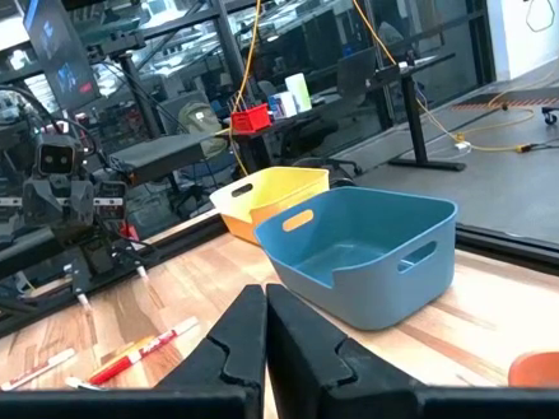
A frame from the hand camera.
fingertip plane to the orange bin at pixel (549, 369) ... 7.7 cm.
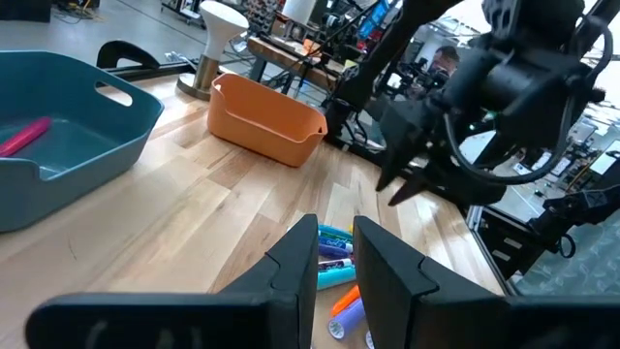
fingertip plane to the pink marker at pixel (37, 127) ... 23.6 cm.
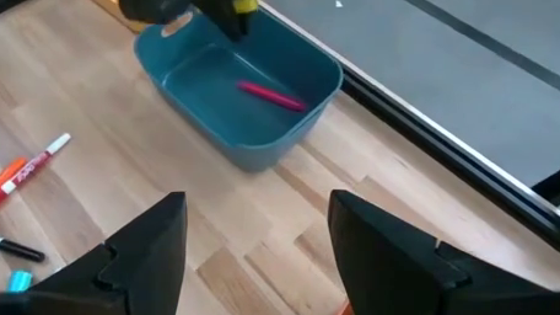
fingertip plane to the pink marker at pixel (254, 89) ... 38.0 cm.
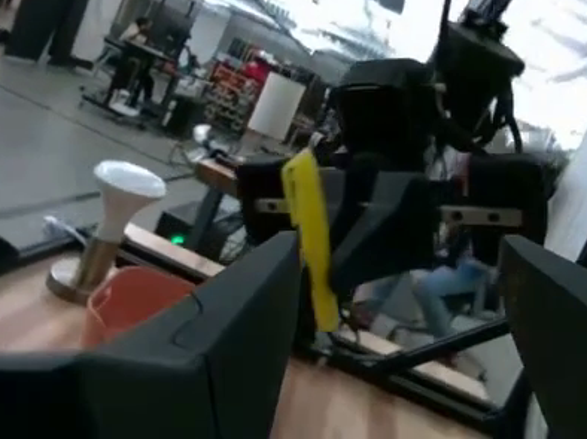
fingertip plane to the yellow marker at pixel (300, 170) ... 10.1 cm.
